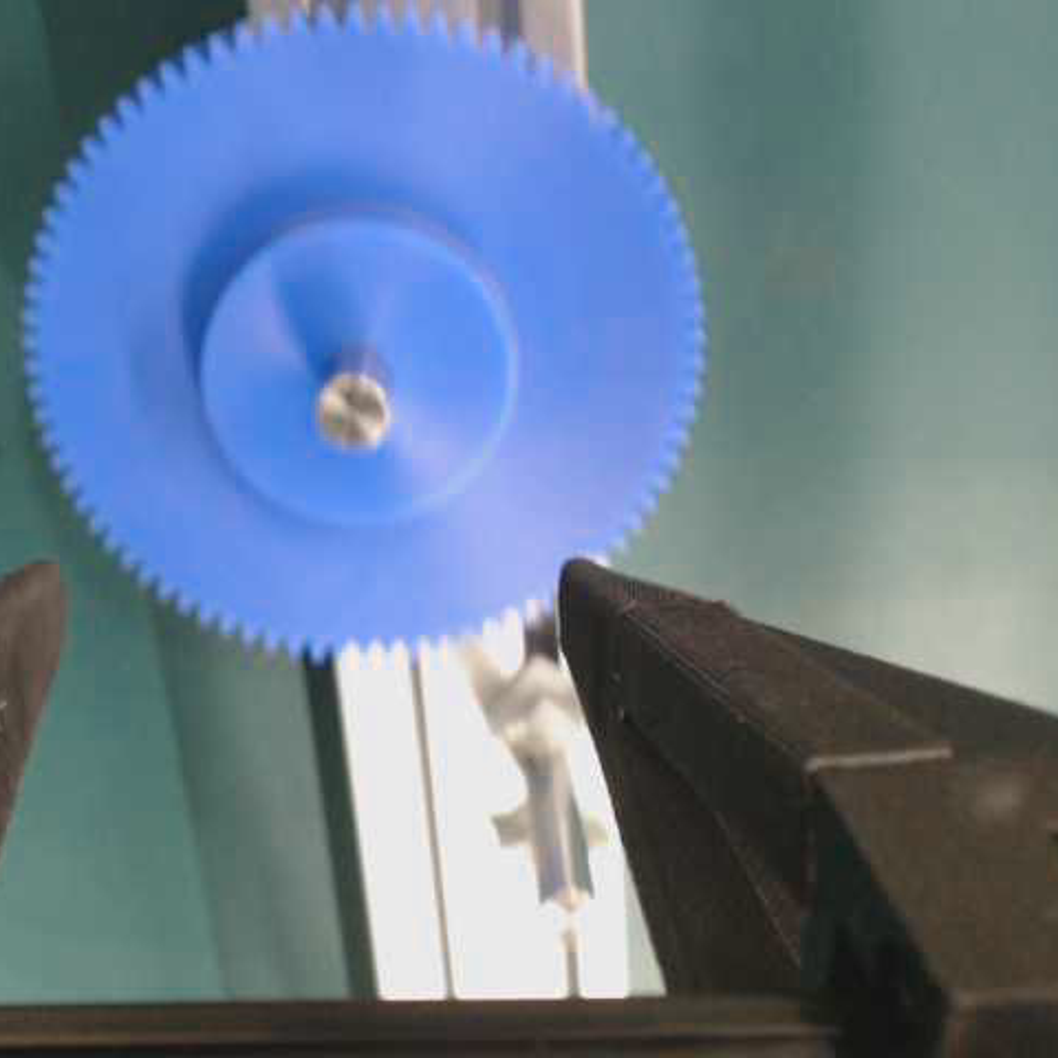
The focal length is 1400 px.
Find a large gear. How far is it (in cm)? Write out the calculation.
Position in the image: (364, 336)
Edge pixels: (30, 375), (696, 285)
Size in pixels = √((696 - 30)² + (375 - 285)²) = 672 px
Real size ≈ 12.2 cm
Depth = focal length · real size / size in pixels = 1400 · 12.2 / 672 = 25.4 cm
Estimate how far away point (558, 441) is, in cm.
25.6
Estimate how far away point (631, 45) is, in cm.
28.8
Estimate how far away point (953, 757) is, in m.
0.094
